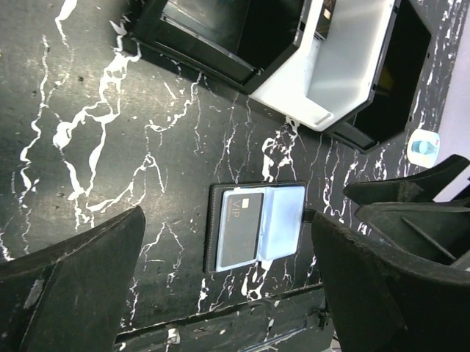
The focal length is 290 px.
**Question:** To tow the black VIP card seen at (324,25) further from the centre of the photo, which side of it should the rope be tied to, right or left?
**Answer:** right

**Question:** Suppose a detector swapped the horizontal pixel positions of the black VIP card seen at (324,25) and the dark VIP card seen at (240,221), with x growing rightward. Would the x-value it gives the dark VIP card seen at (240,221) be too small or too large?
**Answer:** too large

